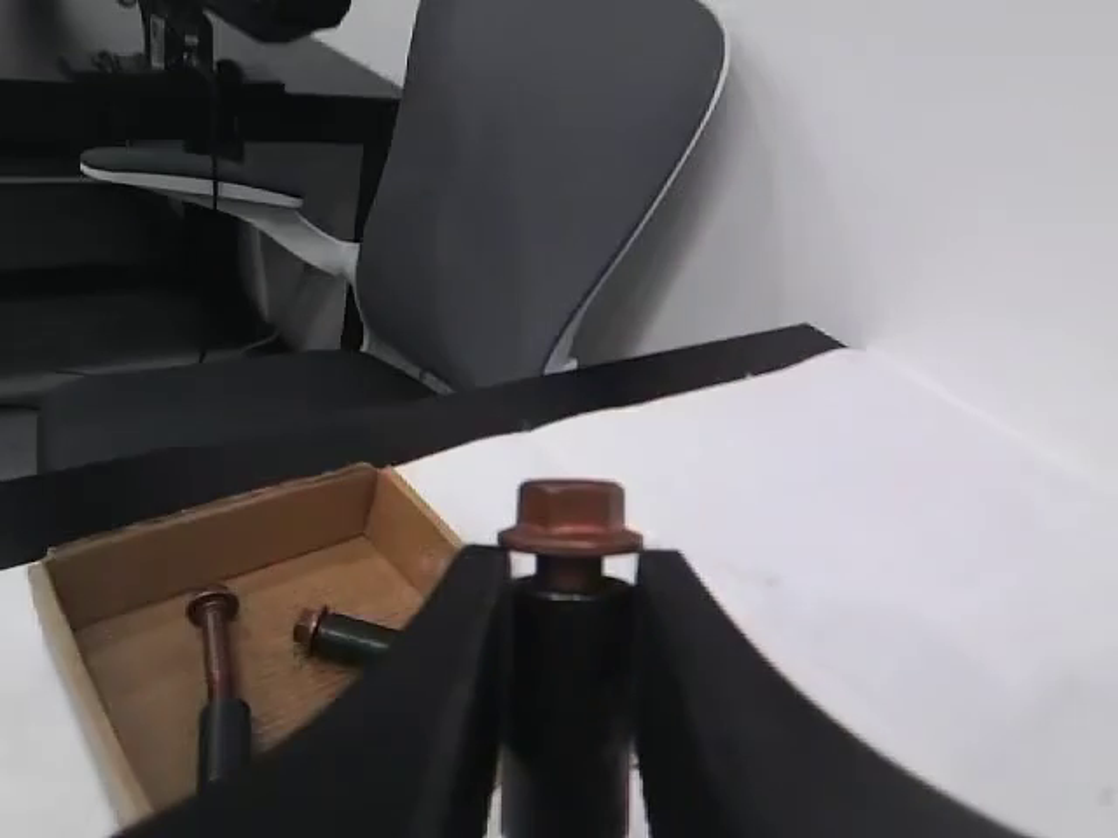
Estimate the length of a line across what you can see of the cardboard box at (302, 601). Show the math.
Physical span ≈ 15.4 cm
Edges: (76, 693), (456, 539)
Span in pixels = √((456 - 76)² + (693 - 539)²) = 410 px
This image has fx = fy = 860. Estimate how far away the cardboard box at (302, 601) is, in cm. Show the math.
Distance = focal length · physical span / span in pixels = 860 · 15.4 / 410 = 32.3 cm
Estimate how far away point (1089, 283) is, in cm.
63.2
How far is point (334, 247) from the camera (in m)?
1.201
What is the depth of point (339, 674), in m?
0.355
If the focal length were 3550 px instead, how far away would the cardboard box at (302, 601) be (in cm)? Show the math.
Distance = focal length · physical span / span in pixels = 3550 · 15.4 / 410 = 133.3 cm
